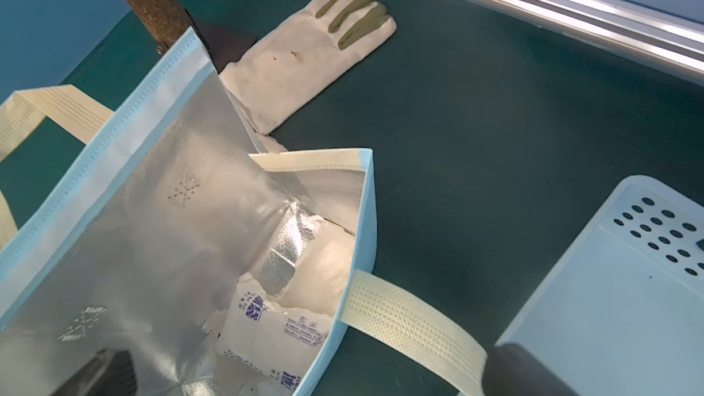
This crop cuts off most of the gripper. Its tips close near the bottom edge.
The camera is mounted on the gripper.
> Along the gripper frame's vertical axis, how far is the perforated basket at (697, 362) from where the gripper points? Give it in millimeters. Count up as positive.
-198
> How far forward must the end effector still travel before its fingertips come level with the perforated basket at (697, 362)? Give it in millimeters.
155
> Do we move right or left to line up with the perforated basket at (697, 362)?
right
